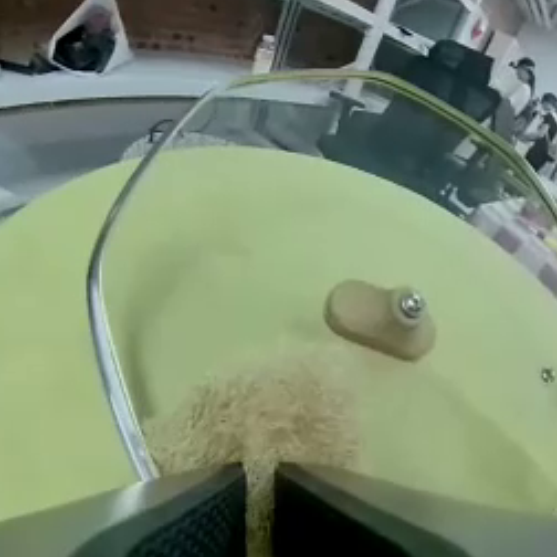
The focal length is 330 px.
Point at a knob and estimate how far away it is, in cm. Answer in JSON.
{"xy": [383, 319], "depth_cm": 18.3}
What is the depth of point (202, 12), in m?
1.35
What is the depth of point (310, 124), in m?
2.24
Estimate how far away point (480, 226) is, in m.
0.72
